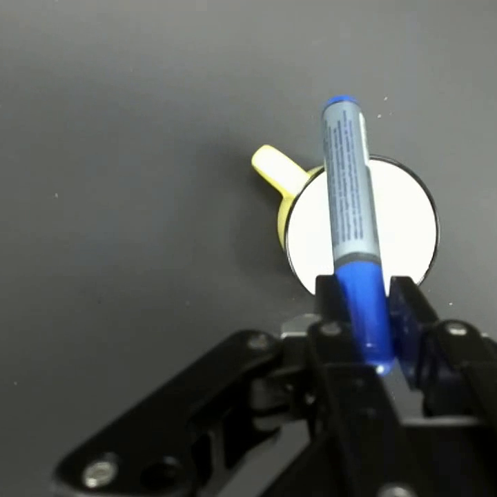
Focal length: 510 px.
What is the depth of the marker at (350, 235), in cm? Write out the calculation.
Actual span ~ 1.7 cm
Opposite edges: (331, 238), (377, 232)
Span in pixels = sqrt((377 - 331)**2 + (238 - 232)**2) = 46 px
Depth = focal length * actual span / span in pixels = 510 * 1.7 / 46 = 18.8 cm
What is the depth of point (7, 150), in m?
0.358
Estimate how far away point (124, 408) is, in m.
0.399
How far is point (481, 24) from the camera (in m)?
0.376
